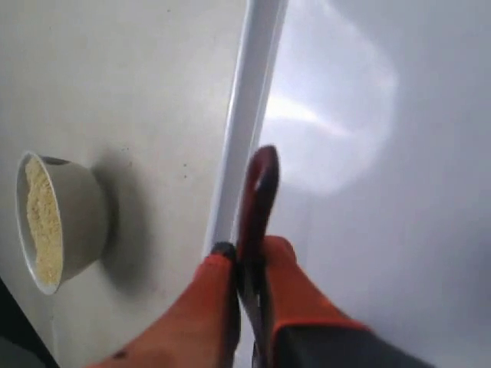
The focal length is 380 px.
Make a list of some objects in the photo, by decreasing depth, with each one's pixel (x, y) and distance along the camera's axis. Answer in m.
yellow crumbs: [43, 218]; 0.347 m
white cup: [82, 207]; 0.310 m
white tray: [376, 114]; 0.156 m

